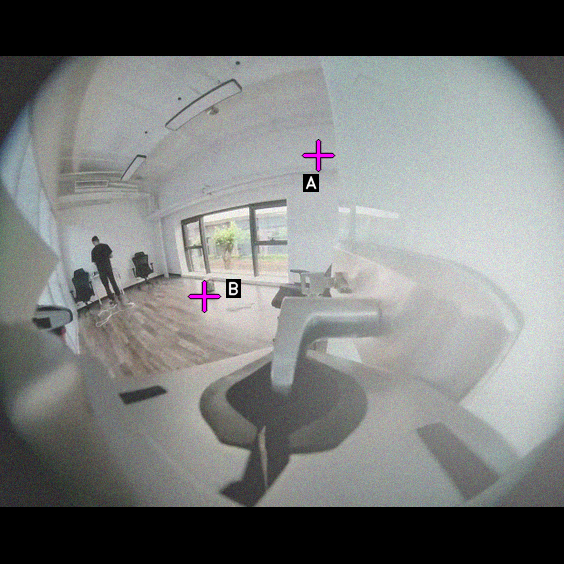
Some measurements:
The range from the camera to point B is 8 feet.
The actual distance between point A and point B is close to 11 feet.
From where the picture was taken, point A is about 6 feet away.
